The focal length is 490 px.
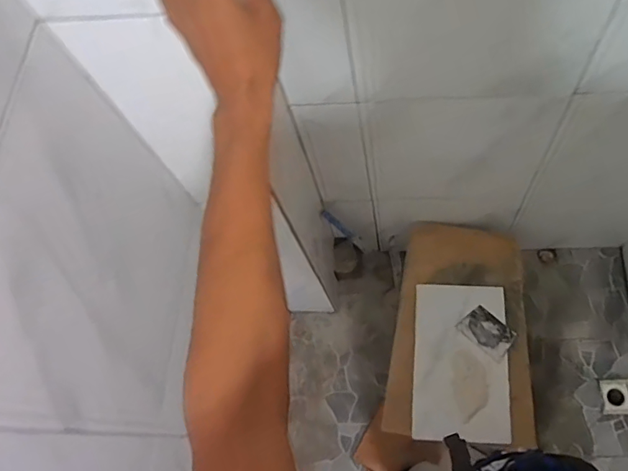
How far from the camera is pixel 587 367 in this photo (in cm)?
132.1

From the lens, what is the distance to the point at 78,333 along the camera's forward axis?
22.22 inches

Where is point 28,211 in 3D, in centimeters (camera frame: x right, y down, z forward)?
(-26.8, -2.1, 50.8)

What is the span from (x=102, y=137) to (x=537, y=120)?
29.92 inches

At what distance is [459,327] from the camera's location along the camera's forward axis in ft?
3.819

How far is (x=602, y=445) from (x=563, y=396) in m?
0.159

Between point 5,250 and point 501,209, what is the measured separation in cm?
103.5

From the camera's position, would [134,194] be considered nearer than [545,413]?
Yes

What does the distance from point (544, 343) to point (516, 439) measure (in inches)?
15.12

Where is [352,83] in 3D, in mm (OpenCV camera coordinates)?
(72, -264, 862)

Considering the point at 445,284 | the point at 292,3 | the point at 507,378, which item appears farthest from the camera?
the point at 445,284

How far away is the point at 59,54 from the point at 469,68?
0.579 metres

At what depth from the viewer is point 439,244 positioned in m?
1.267

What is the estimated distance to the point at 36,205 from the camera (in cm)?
52.1

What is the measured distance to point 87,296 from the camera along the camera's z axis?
587 millimetres

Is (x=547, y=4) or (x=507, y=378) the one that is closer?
(x=547, y=4)

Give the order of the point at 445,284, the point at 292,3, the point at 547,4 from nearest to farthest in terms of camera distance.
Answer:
1. the point at 547,4
2. the point at 292,3
3. the point at 445,284

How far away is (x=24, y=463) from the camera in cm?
48.6

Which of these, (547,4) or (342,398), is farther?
(342,398)

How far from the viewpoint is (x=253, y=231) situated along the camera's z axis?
37.7cm

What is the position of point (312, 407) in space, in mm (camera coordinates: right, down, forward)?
(2, 488, 1365)

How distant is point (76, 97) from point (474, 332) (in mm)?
954

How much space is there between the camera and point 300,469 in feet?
4.303
